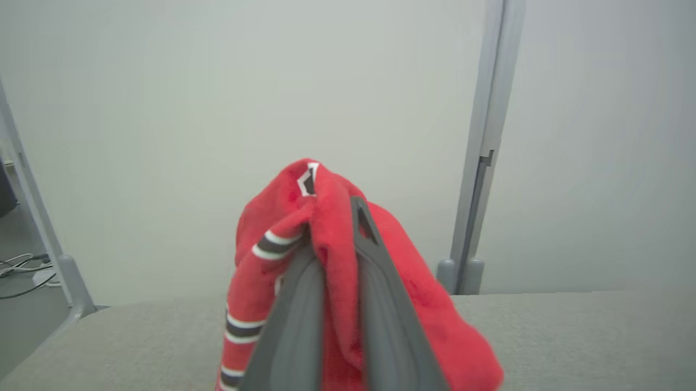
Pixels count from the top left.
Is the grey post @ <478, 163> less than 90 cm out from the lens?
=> yes
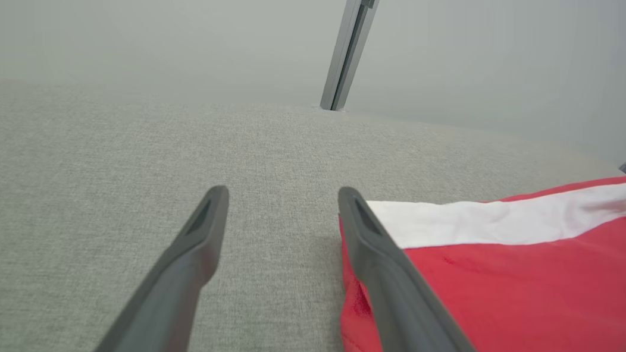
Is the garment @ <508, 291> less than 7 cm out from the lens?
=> no
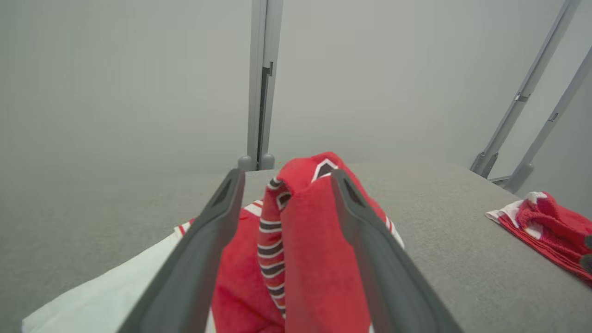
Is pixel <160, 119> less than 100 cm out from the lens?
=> yes
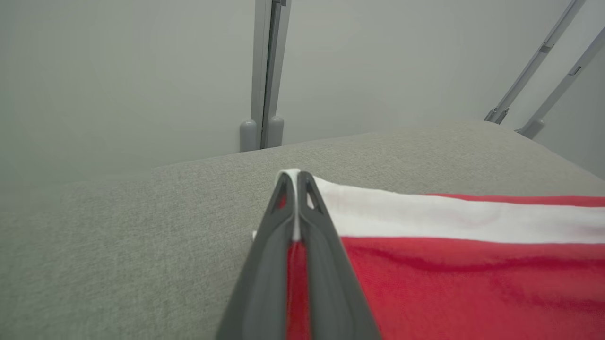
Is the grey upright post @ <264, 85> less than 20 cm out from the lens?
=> no
